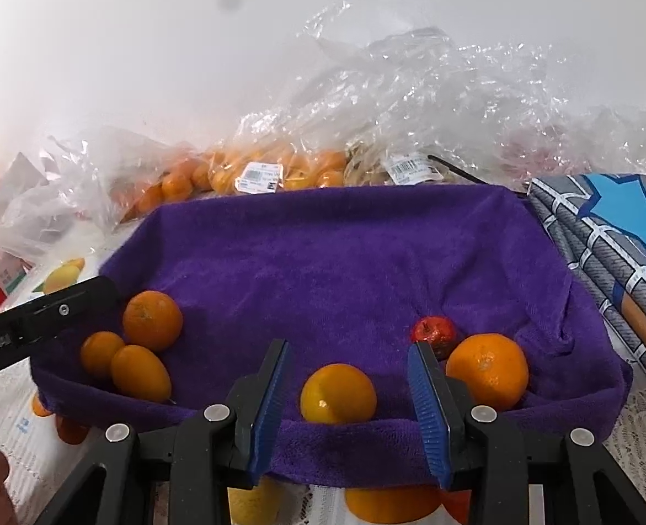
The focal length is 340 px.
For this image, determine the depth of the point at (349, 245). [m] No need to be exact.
0.27 m
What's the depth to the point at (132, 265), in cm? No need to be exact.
25 cm
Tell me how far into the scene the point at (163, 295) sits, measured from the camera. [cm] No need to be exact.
21 cm
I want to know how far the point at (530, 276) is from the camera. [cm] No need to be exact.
18 cm
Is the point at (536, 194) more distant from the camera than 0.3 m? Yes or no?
no
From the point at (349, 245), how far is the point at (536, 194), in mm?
158 mm
